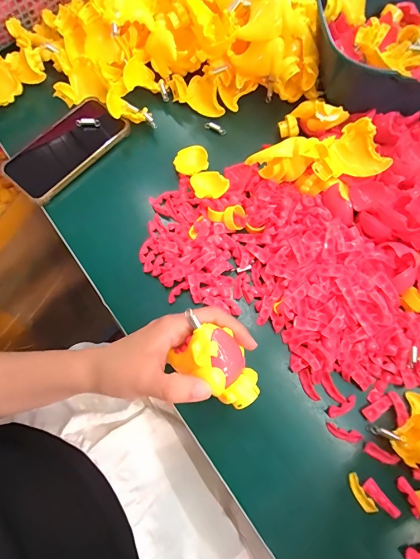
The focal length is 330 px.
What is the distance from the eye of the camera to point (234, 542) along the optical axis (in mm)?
337

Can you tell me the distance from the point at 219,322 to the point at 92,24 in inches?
15.34

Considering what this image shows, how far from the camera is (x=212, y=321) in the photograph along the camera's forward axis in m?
0.260

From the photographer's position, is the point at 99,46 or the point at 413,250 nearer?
the point at 413,250

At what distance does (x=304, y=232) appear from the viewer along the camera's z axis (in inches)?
12.89

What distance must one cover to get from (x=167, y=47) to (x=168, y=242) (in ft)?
0.772

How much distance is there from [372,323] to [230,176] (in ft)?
0.703

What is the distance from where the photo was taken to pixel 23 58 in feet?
1.373

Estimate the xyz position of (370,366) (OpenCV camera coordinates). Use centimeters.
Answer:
(14.7, 8.0, 30.5)

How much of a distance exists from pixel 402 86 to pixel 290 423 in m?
0.358

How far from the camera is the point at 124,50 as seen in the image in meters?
0.429

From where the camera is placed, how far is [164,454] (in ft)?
1.192

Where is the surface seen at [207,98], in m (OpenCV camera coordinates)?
(-0.003, -0.230, 0.421)

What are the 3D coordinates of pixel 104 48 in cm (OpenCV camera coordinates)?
(-13.2, -28.8, 41.3)

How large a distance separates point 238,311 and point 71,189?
244 mm

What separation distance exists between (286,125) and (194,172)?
123 mm

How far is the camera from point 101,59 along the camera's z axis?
0.420 m

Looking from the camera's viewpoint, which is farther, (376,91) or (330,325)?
(376,91)

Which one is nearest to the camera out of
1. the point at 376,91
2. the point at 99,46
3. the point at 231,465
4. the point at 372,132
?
the point at 231,465

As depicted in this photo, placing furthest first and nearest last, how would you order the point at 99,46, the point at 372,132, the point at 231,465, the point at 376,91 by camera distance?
the point at 99,46 → the point at 376,91 → the point at 372,132 → the point at 231,465

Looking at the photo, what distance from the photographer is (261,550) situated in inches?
14.85

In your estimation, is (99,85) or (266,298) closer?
(266,298)

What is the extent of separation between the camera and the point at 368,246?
0.320 metres
